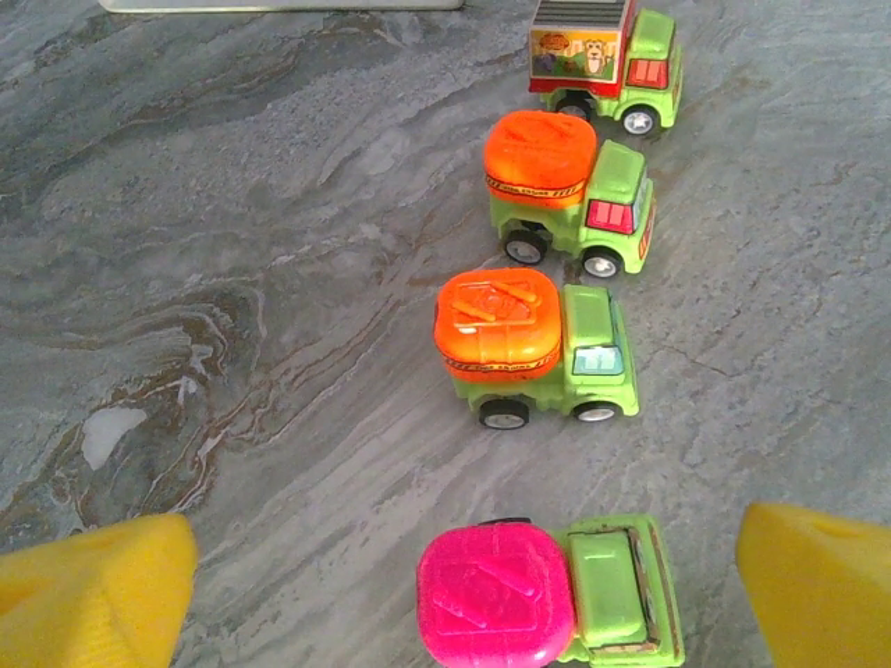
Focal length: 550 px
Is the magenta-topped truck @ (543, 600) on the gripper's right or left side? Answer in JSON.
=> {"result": "right"}
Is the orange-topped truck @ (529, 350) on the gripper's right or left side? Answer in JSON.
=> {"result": "right"}
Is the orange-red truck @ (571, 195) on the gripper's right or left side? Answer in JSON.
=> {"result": "right"}
